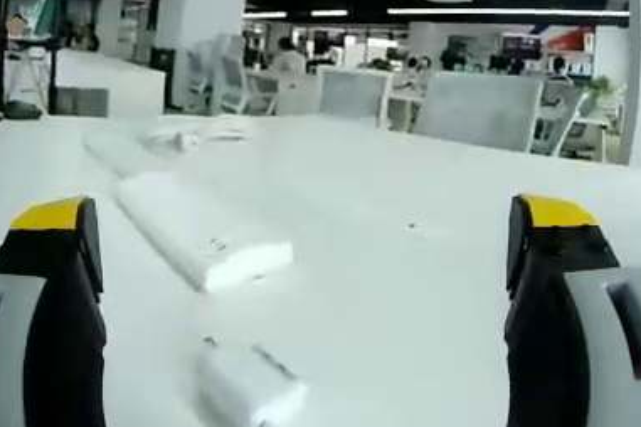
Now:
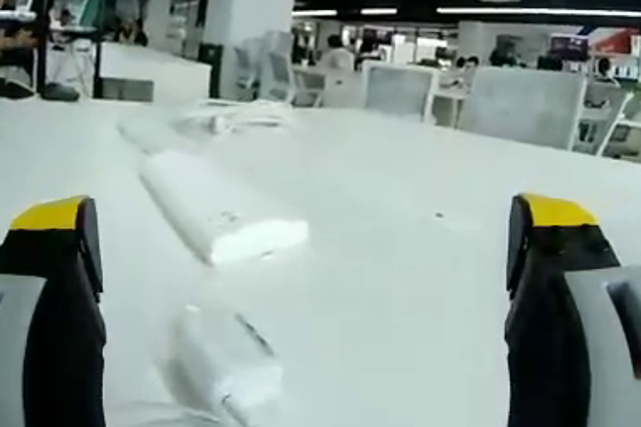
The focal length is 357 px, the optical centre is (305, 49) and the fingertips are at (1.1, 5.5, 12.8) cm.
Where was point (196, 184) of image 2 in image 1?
[175, 208]
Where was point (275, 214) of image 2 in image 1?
[260, 237]
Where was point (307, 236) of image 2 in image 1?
[292, 256]
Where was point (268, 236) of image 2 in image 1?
[256, 260]
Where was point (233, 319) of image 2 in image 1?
[249, 350]
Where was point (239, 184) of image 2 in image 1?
[218, 204]
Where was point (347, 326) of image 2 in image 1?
[347, 341]
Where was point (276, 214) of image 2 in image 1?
[261, 237]
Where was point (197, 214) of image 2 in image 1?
[185, 243]
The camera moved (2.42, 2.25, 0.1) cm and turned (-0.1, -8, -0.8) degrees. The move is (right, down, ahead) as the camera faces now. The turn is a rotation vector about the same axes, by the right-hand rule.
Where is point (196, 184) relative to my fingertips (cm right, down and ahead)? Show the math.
Match in image 1: (175, 208)
Lens distortion: too large to triangulate
Depth by eye: about 32.0 cm
Right of the camera: about -10.7 cm
Down from the camera: about 13.2 cm
Offset = (right, down, depth) - fingertips = (-10.7, 13.2, 32.0) - (1.1, 5.5, 12.8) = (-11.8, 7.7, 19.2) cm
Between the fingers? no
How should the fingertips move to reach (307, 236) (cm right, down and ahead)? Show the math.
Match in image 1: (292, 256)
Lens distortion: large, but it mostly cancels out here
Corrected for the turn = (292, 256) rotated by (0.1, 8, 0.8) degrees = (339, 256)
Parallax in x = 339 - 307 = 32 px
Pixels from centre = 339 - 305 = 34 px
Depth = (focal length * move right - pixels from centre * move ahead) / parallax = (357 * 2.42 - 34 * 0.1) / 32 = (863.94 - 3.4) / 32 = 860.54 / 32 = 26.9 cm
Right of the camera: about 0.2 cm
Down from the camera: about 15.6 cm
Offset = (right, down, depth) - fingertips = (0.2, 15.6, 26.9) - (1.1, 5.5, 12.8) = (-0.9, 10.1, 14.1) cm
Between the fingers? no
